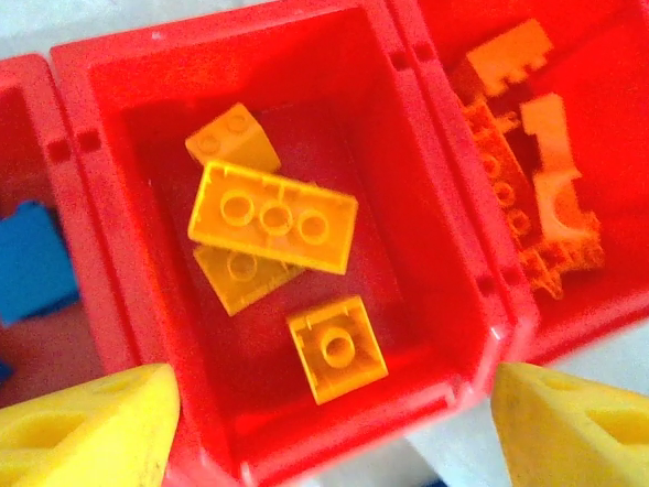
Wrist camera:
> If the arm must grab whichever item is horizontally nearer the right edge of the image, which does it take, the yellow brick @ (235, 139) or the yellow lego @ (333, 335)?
The yellow lego.
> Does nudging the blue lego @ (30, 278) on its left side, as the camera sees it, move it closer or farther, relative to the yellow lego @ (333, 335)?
Closer.
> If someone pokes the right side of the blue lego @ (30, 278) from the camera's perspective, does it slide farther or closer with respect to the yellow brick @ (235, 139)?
Farther.
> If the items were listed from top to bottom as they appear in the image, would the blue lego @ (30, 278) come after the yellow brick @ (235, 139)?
Yes.
